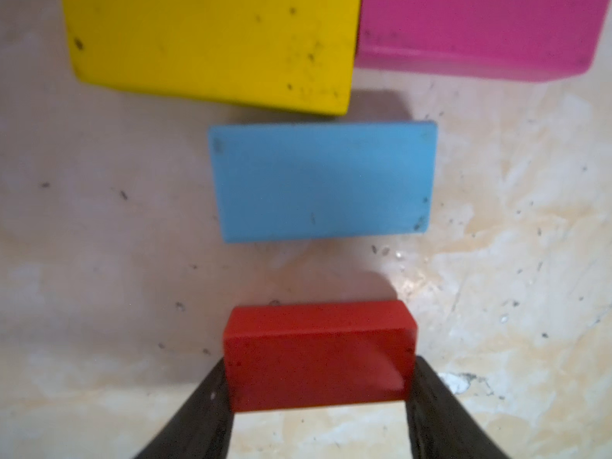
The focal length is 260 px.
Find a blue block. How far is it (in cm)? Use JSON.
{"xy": [309, 181], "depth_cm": 6.8}
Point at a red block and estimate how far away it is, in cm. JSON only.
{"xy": [306, 355], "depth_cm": 8.1}
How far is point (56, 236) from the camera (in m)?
0.079
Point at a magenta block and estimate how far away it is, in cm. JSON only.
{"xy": [522, 38], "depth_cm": 6.2}
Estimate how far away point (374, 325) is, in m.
0.082
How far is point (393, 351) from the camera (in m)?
0.083
